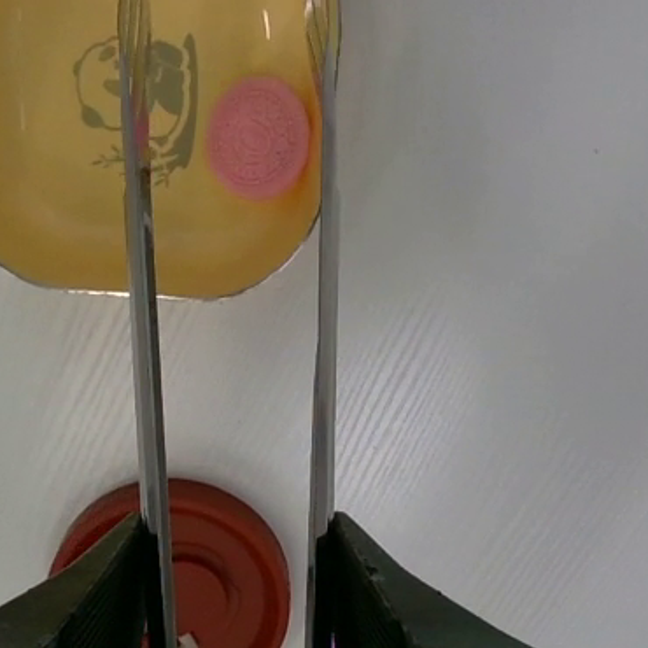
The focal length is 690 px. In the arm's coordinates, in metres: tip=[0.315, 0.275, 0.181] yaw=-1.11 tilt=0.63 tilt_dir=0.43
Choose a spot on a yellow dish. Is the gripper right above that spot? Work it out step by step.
Yellow dish: pixel (28, 88)
Going straight down, the gripper lands at: (232, 382)
Error right in the image: about -0.080 m
Error up in the image: about 0.119 m
Image right, in the arm's axes = (cos(yaw), sin(yaw)) = (cos(-1.11), sin(-1.11)) = (0.445, -0.896)
Image up, in the arm's axes = (-sin(yaw), cos(yaw)) = (0.896, 0.445)
Move = error right * image right + error up * image up = -0.080 * (0.445, -0.896) + 0.119 * (0.896, 0.445) = (0.071, 0.125) m
Target = tip + move = (0.315, 0.275) + (0.071, 0.125) = (0.386, 0.400) m
Length of the move = sqrt(0.071^2 + 0.125^2) = 0.144 m
Lined up (within 0.02 m)? 0.144 >= 0.02, so no
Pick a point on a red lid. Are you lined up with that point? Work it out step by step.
Red lid: pixel (230, 564)
Going straight down, the gripper lands at: (232, 382)
Error right in the image: about -0.001 m
Error up in the image: about -0.085 m
Image right, in the arm's axes = (cos(yaw), sin(yaw)) = (cos(-1.11), sin(-1.11)) = (0.445, -0.896)
Image up, in the arm's axes = (-sin(yaw), cos(yaw)) = (0.896, 0.445)
Move = error right * image right + error up * image up = -0.001 * (0.445, -0.896) + (-0.085) * (0.896, 0.445) = (-0.077, -0.037) m
Target = tip + move = (0.315, 0.275) + (-0.077, -0.037) = (0.238, 0.238) m
Length of the move = sqrt((-0.077)^2 + (-0.037)^2) = 0.085 m
Lined up (within 0.02 m)? 0.085 >= 0.02, so no
